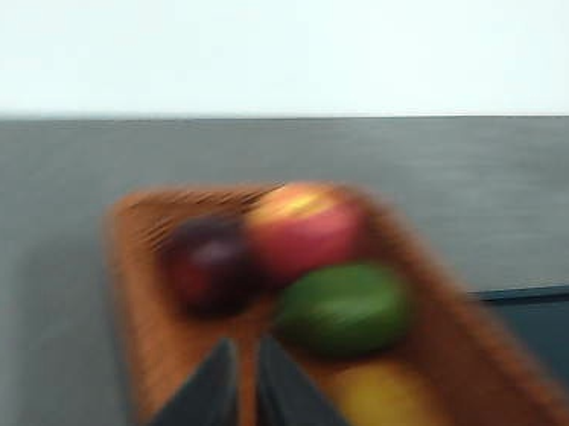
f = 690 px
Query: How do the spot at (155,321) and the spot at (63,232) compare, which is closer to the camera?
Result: spot at (155,321)
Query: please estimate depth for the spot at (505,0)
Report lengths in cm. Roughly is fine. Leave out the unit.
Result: 82
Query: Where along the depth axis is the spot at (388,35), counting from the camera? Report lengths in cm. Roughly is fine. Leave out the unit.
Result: 79
